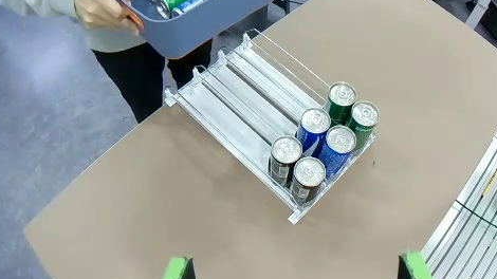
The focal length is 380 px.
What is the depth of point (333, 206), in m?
0.723
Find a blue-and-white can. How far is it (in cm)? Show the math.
Location: (315, 122)
Edge pixels: (298, 127), (325, 136)
Size in pixels = sqrt((325 - 298)^2 + (136 - 127)^2) = 28 px
True size: about 4.8 cm
Depth = focal length * true size / size in pixels = 380 * 4.8 / 28 = 65.1 cm
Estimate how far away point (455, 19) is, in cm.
101.5
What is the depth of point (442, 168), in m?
0.790
